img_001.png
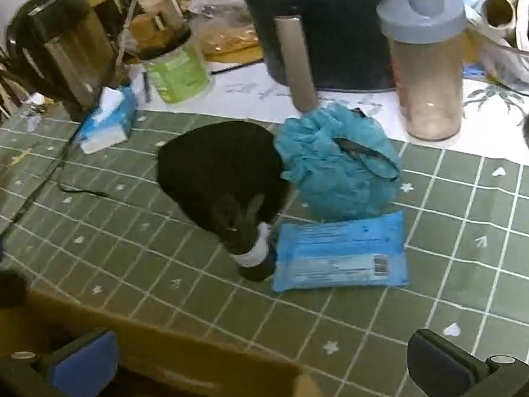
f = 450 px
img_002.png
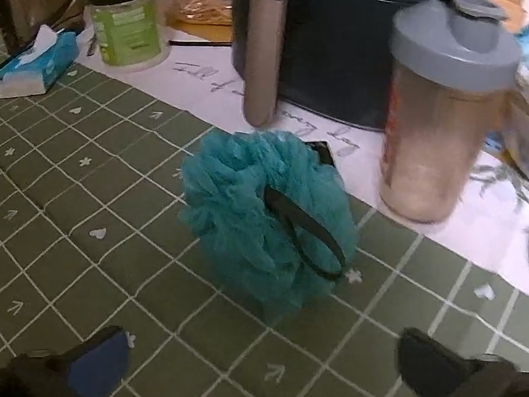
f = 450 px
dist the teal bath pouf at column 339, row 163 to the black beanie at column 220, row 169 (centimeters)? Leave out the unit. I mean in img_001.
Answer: 11.5
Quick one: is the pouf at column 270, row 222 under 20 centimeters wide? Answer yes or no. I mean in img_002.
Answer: Yes
